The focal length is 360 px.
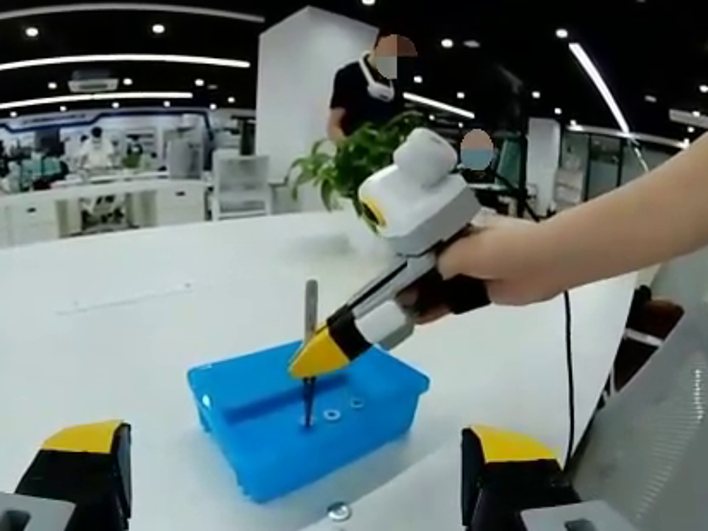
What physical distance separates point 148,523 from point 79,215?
14.449 ft

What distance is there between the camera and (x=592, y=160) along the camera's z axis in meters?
4.357

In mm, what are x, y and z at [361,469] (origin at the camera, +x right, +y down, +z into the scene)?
(11, 159, 252)

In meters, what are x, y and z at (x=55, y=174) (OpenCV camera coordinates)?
(-3.926, -1.217, 3.510)

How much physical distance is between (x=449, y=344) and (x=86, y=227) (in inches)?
173.10

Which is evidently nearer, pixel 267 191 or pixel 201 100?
pixel 267 191

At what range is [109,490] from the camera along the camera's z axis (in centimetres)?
5.8

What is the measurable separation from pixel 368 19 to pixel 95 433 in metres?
4.056

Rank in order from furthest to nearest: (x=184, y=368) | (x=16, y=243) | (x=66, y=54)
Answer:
1. (x=66, y=54)
2. (x=16, y=243)
3. (x=184, y=368)

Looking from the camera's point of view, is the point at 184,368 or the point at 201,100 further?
the point at 201,100

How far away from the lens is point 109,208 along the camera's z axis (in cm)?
352.3

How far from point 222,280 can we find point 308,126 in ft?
8.674

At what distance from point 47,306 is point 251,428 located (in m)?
0.431

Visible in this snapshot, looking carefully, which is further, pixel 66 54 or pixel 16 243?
pixel 66 54

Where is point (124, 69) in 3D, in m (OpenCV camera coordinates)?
(-3.157, -2.811, 3.822)

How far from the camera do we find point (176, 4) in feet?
8.664

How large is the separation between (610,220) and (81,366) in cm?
50.6

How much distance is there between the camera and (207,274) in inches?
25.43

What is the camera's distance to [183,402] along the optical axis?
29.9 cm

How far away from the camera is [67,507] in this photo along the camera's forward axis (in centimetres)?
4.5

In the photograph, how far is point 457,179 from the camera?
0.796 ft

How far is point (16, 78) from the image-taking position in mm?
2853

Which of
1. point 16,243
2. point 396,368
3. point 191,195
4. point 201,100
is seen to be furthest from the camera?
point 201,100
